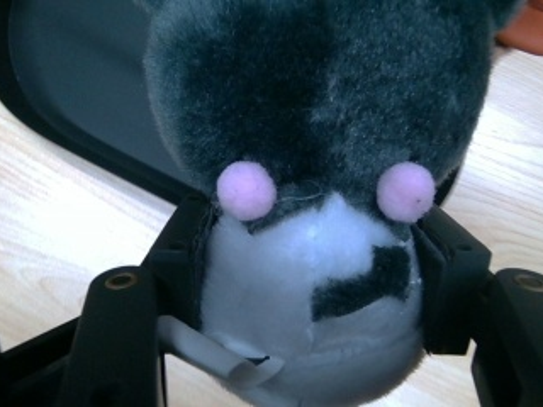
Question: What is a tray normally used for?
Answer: Holding or carrying things

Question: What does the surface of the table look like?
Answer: It is pale with a light wood grain pattern.

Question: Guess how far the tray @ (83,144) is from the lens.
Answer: approximately 24.0 cm

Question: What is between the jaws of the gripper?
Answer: A furry stuffed toy is between the gripper's black jaws.

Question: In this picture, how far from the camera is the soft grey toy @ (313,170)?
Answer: approximately 6.8 cm

